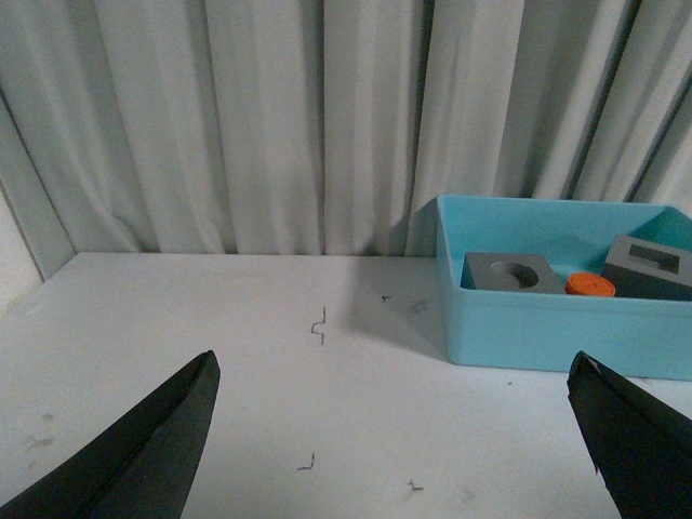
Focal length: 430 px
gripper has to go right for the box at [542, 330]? yes
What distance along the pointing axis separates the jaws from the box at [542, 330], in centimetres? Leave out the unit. 25.2
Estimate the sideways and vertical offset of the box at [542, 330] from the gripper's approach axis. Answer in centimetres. right: 18.2 / down: 19.3
